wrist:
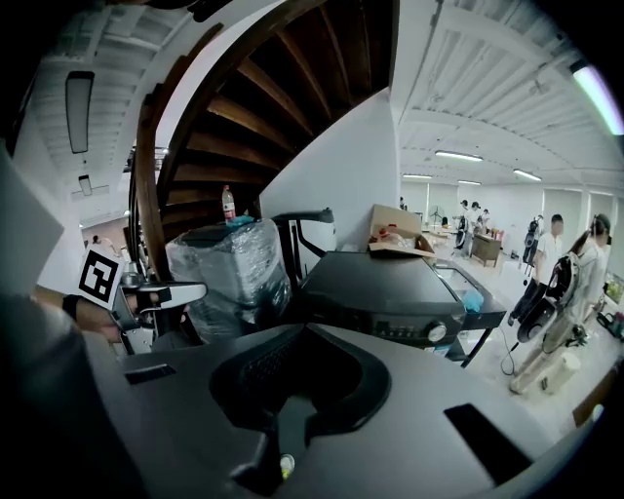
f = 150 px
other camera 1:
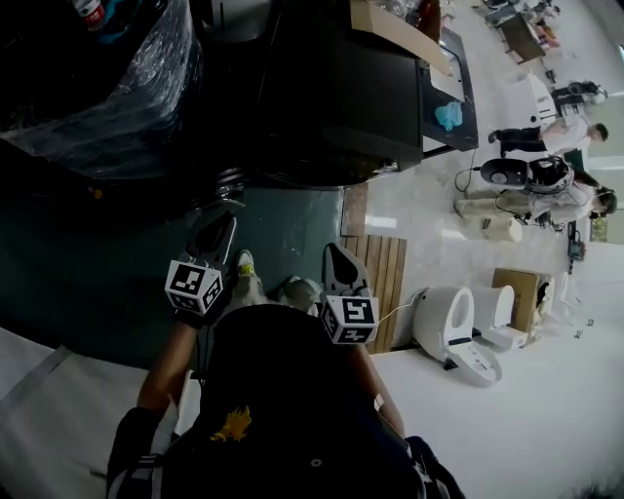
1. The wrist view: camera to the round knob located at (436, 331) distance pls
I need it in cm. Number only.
32.4
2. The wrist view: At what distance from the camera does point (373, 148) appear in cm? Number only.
132.7
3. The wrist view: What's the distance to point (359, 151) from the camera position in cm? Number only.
137.2
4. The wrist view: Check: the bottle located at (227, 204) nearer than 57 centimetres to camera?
No
